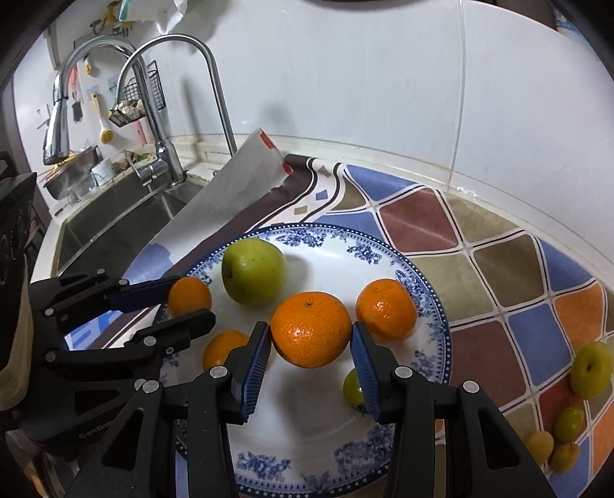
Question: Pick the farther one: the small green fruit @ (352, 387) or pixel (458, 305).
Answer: Pixel (458, 305)

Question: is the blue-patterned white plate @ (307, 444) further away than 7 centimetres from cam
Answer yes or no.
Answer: Yes

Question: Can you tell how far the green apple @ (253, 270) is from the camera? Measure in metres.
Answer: 0.152 metres

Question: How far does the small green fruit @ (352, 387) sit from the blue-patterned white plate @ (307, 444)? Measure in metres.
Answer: 0.043 metres

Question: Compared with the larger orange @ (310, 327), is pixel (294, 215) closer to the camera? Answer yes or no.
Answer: No

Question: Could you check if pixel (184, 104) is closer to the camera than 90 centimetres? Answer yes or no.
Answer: Yes

